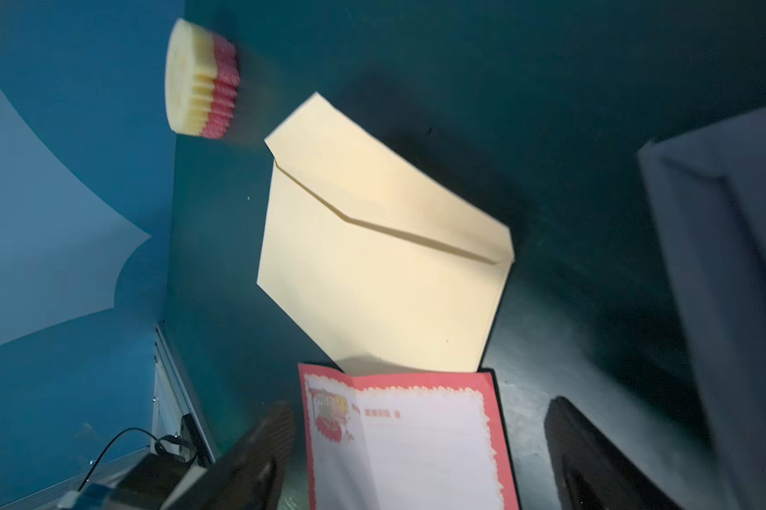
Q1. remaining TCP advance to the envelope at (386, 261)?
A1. 9.1 cm

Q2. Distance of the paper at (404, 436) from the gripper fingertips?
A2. 9.1 cm

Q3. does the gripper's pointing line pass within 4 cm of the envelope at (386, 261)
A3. Yes

